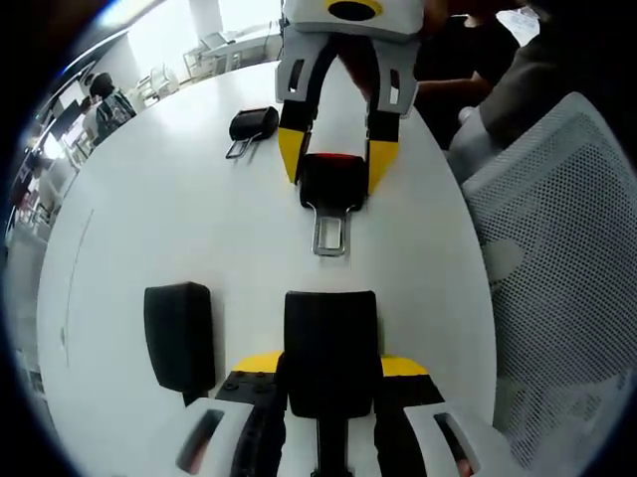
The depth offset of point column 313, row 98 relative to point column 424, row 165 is -2.4in.
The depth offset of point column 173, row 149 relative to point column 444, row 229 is 1.6in.
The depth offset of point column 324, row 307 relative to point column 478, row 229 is -2.6in.
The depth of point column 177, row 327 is 3.8in.
